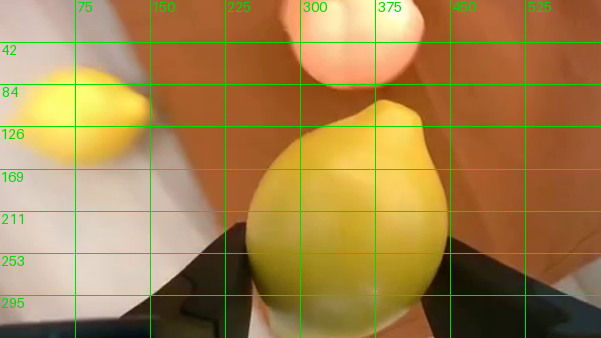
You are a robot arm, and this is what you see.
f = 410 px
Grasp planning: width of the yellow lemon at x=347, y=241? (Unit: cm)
About 4.4 centimetres, judging by the image.
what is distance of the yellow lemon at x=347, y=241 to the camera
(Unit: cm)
About 7.7 centimetres from the camera.
